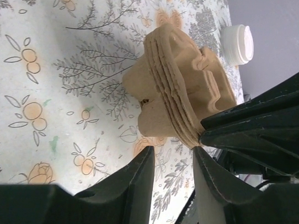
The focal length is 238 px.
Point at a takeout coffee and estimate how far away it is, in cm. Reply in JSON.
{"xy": [237, 44], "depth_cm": 51.9}
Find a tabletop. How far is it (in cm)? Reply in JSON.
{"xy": [9, 65], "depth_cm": 14.4}
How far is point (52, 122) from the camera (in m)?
0.167
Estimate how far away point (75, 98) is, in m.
0.185
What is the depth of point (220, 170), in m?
0.100
